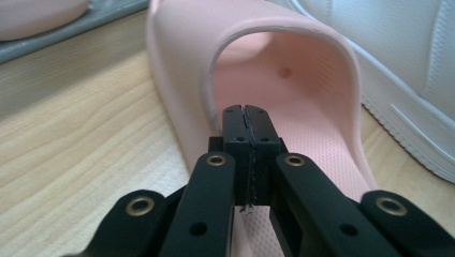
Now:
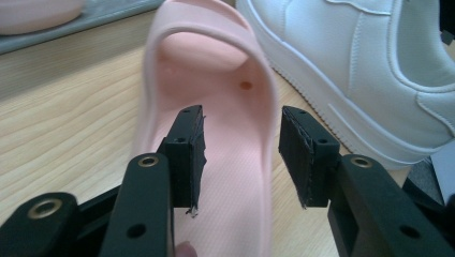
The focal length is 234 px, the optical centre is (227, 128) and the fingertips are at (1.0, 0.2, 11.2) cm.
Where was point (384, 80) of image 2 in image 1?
out of view
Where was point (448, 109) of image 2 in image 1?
out of view
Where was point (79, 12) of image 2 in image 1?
[86, 8]
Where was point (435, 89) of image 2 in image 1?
out of view
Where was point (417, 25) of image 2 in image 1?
out of view
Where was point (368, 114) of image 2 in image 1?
[454, 118]
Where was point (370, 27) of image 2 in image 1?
out of view
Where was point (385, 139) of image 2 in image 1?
out of view
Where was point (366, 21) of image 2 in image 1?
out of view
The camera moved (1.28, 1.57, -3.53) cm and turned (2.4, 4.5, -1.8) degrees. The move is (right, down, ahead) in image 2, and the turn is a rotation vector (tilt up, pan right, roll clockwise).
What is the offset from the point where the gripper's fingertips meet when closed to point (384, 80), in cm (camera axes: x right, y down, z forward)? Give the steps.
Match in image 1: out of view, so can't triangulate
Estimated depth ≈ 16.7 cm
Right of the camera ≈ 11.4 cm
Down from the camera ≈ -3.5 cm
From the fingertips = (right, down, depth) − fingertips = (11.4, -3.5, 16.7) − (1.0, 0.2, 11.2) = (10.4, -3.7, 5.5) cm
Is that point where the fingertips would close? no
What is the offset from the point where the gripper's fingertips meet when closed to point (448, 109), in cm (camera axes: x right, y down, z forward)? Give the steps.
Match in image 1: out of view, so can't triangulate
Estimated depth ≈ 15.4 cm
Right of the camera ≈ 14.7 cm
Down from the camera ≈ -1.3 cm
From the fingertips = (right, down, depth) − fingertips = (14.7, -1.3, 15.4) − (1.0, 0.2, 11.2) = (13.7, -1.5, 4.2) cm
Is that point where the fingertips would close? no
